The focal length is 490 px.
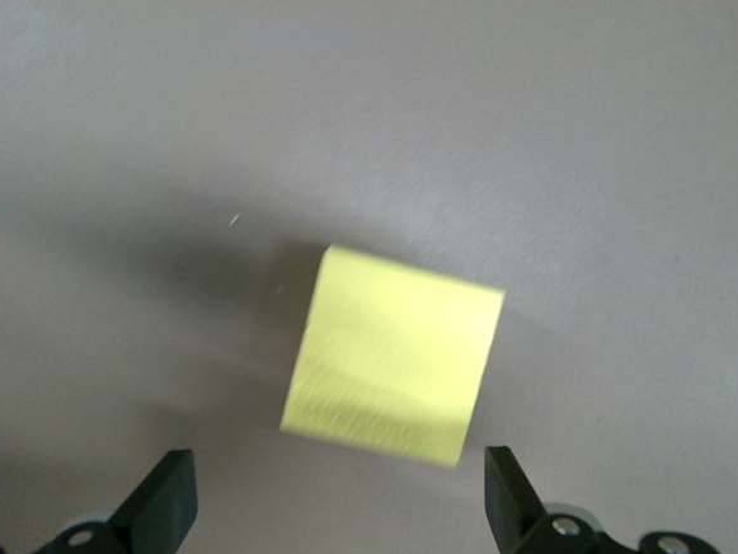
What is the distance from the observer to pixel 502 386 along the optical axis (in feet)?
0.73

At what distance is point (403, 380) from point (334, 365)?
0.87 inches

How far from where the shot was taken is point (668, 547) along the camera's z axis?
94 millimetres

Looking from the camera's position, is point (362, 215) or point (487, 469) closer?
point (487, 469)

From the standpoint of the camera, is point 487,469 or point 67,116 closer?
point 487,469

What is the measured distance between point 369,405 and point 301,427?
0.074 feet

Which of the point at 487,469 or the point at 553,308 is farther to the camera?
the point at 553,308

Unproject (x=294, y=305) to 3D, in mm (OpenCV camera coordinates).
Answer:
(-33, 13, 216)

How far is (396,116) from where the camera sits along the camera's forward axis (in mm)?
211

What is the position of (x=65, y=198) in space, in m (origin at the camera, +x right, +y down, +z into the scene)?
(-0.129, -0.033, 0.209)

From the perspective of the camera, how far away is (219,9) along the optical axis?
0.20 metres

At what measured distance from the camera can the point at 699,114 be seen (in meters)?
0.22

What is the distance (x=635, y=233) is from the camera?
0.720 ft

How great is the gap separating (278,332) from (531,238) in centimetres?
11.9

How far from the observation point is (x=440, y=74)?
0.21 metres

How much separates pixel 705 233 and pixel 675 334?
0.05 meters

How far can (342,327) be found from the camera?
0.15 m

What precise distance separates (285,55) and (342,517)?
0.21m

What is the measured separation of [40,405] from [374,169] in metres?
0.18

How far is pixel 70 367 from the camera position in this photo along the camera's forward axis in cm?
21.5

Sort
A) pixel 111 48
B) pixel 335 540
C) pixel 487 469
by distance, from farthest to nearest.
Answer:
pixel 335 540 → pixel 111 48 → pixel 487 469

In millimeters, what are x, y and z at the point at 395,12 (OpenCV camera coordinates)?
(11, -113, 208)

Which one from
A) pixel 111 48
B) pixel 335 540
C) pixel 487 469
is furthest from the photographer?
pixel 335 540
